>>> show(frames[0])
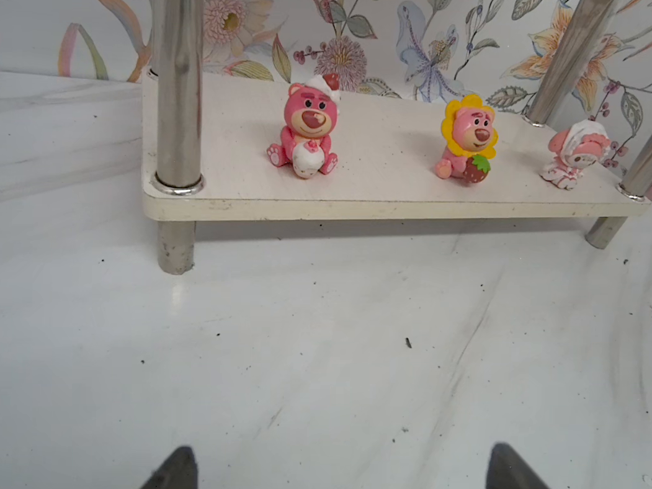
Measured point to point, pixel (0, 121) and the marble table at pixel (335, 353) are 13.9 inches apart.
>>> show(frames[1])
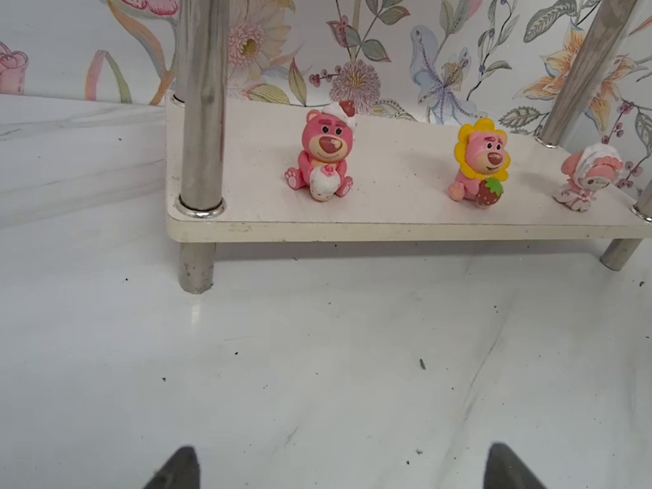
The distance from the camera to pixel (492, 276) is 15.9 inches.
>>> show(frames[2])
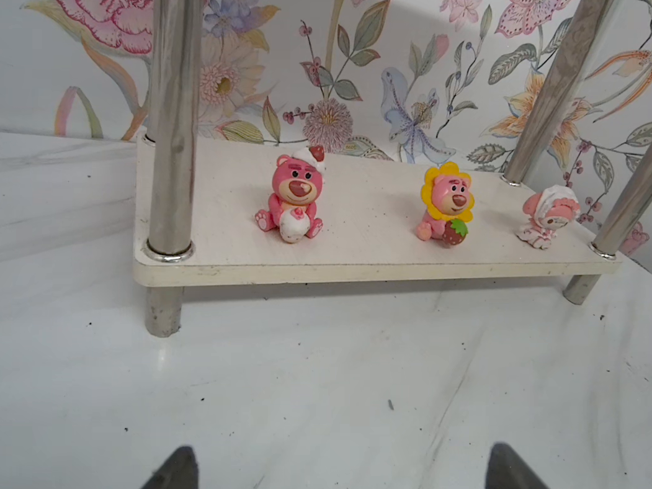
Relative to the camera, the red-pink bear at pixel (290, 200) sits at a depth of 11.9 inches.
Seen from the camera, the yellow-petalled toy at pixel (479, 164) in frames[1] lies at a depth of 13.5 inches.
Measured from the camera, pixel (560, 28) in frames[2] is 29.6 inches away.
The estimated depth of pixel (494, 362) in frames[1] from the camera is 12.6 inches.
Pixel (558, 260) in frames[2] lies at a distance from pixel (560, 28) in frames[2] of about 21.9 inches.
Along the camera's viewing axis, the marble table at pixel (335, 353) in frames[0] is 10.9 inches out.
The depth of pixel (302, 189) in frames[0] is 11.5 inches.
